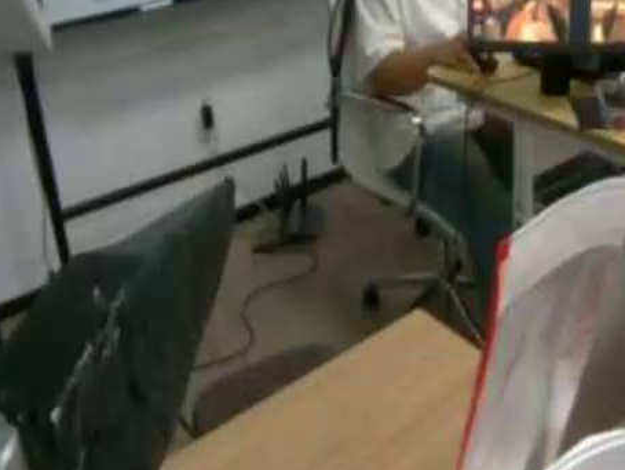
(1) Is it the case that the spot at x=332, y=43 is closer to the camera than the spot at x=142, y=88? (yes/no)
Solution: Yes.
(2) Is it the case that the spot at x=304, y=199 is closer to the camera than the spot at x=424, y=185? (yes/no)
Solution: No.
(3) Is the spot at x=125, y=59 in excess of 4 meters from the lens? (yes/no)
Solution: No.
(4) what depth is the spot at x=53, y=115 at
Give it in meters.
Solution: 2.78 meters.
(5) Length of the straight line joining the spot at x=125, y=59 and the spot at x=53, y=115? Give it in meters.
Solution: 0.32 meters.
